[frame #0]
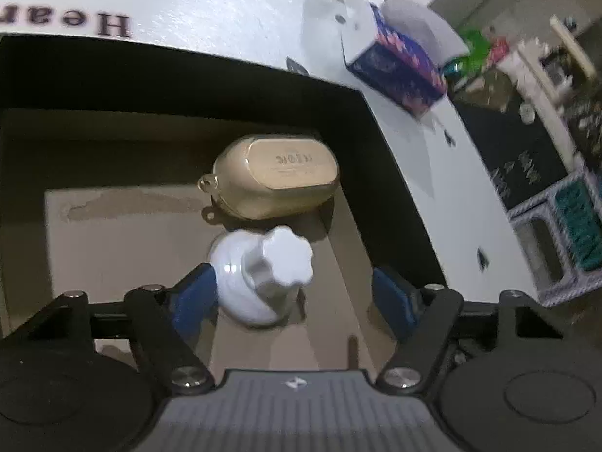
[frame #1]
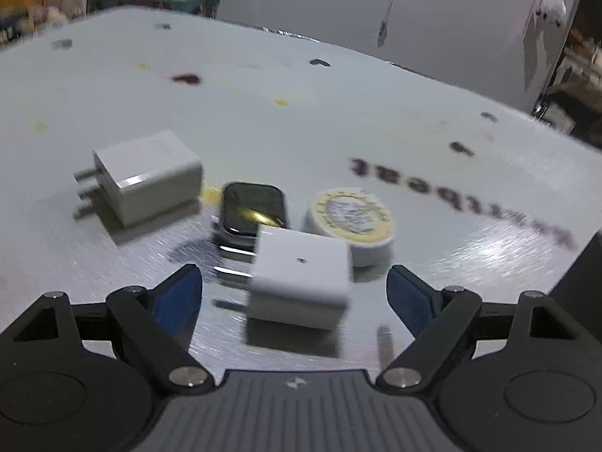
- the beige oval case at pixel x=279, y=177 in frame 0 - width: 0.043 metres
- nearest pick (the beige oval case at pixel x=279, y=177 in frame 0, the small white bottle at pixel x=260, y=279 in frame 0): the small white bottle
